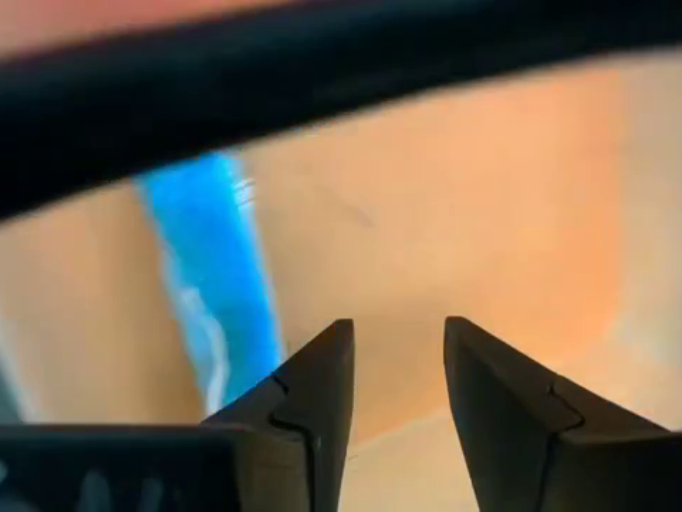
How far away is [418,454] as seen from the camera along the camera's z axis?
0.207 m

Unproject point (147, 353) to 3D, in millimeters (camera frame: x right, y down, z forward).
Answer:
(-69, 35, 166)

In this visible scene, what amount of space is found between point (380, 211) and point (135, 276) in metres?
0.096

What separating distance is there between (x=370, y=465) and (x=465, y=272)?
0.323ft

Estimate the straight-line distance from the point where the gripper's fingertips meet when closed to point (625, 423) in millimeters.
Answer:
55

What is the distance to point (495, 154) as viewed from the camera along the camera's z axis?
0.209 m

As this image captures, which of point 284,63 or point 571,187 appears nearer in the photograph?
point 284,63

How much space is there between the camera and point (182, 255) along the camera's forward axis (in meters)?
0.156

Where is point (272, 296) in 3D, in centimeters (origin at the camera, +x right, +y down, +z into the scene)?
(-2.6, 1.6, 17.9)

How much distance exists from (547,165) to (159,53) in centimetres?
17.8

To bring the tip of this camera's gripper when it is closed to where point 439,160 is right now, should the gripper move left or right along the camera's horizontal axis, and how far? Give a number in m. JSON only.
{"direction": "right", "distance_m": 0.028}

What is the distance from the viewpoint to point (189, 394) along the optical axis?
173 mm

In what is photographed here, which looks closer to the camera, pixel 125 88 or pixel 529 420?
pixel 529 420

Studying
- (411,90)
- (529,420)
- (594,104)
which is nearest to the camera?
(529,420)

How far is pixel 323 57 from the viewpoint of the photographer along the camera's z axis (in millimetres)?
167

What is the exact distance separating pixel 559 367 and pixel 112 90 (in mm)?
255

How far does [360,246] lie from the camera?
0.630ft

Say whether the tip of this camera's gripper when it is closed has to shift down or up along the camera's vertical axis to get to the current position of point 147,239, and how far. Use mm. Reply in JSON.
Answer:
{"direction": "up", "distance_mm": 25}

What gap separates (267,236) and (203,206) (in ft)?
0.095

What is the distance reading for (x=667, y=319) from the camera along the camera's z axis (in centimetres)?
29.2

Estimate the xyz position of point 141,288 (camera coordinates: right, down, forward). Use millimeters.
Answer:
(-68, 11, 160)

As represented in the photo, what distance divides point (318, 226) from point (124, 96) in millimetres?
79

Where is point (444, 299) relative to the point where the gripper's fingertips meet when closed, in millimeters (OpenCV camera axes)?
(34, 0, 106)

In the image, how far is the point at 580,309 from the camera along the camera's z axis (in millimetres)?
256

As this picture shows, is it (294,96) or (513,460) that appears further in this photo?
(294,96)

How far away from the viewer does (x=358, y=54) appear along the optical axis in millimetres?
172

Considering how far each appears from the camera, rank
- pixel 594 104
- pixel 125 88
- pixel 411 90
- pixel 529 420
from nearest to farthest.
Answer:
pixel 529 420, pixel 125 88, pixel 411 90, pixel 594 104
